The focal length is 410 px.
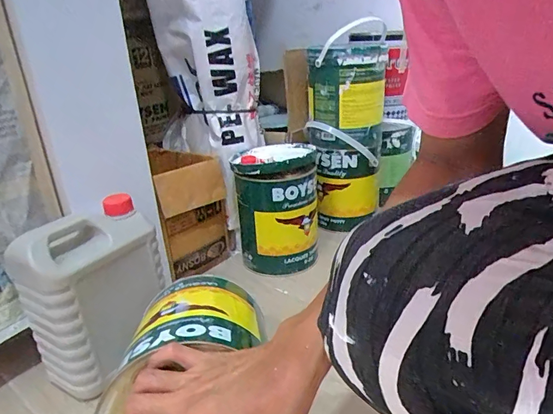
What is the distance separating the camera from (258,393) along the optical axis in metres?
0.283

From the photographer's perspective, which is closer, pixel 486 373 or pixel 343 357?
pixel 486 373

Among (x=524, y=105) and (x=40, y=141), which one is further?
(x=40, y=141)

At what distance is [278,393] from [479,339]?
15.1 centimetres

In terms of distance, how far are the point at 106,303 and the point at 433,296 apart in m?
0.468

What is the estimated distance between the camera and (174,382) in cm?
31.6

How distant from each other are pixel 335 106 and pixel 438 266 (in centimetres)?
72.1

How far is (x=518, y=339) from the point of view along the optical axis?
0.182 metres

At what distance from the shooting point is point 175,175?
2.602ft

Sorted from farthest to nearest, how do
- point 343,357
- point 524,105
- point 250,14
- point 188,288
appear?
point 250,14
point 188,288
point 524,105
point 343,357

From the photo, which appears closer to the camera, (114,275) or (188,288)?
(188,288)

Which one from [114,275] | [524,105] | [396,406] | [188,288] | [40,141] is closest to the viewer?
[396,406]

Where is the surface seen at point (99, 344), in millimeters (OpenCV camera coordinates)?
(-234, 181, 540)

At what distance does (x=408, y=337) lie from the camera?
7.27 inches

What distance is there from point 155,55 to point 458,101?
0.876 m

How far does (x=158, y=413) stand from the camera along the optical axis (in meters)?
0.303

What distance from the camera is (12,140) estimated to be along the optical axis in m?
0.574

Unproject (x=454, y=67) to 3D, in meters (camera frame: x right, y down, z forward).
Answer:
(0.135, -0.105, 0.309)

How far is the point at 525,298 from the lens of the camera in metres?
0.188

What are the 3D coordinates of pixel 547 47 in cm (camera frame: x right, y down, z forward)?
(15.4, -9.1, 23.2)

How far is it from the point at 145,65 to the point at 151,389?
0.844 metres

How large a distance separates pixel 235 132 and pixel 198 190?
15.7 centimetres

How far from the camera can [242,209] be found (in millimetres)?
806
